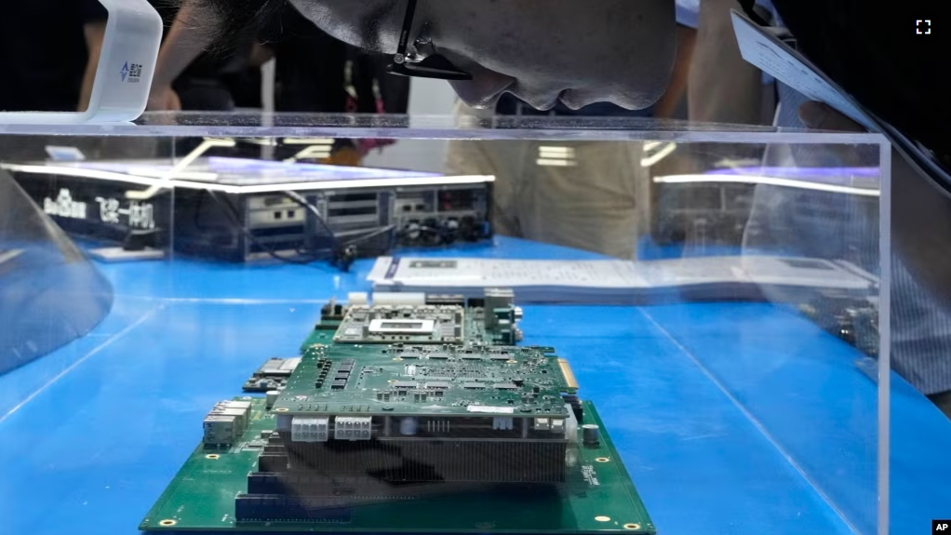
What's the camera depth reading for the green circuit board at [428, 381]? A rough figure will do. Reply in plain English.
The depth is 799 millimeters.

What's the camera depth reading for point [266, 303]? A rough figure will do. Reply in plain English.
Maybe 1180 millimeters.

I want to know how far point [106, 277] is from the camera. A rough figure will do. Reply in plain English.
The depth is 1129 millimeters.

From the viewpoint of this shot, is point [349, 436] under 400 millimeters away?
no

Need depth of point [857, 56] from the camera. A rough figure will do. Reply in plain English.
Maybe 655 millimeters.

